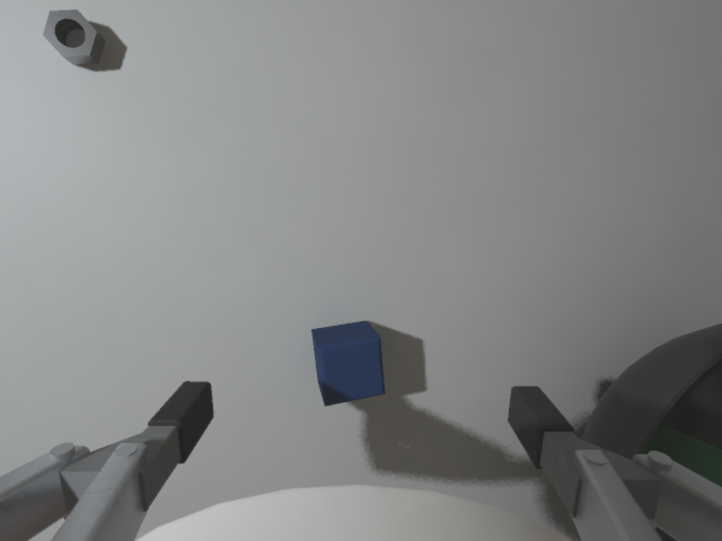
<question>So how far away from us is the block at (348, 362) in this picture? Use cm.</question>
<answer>It's 16.9cm away.</answer>
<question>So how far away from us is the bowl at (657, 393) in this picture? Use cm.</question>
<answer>It's 17.6cm away.</answer>
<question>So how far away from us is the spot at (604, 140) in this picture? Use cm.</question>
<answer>It's 21.6cm away.</answer>
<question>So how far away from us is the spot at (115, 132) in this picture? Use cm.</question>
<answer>It's 16.0cm away.</answer>
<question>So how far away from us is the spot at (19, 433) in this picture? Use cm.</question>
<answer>It's 16.9cm away.</answer>
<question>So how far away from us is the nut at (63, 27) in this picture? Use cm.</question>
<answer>It's 14.8cm away.</answer>
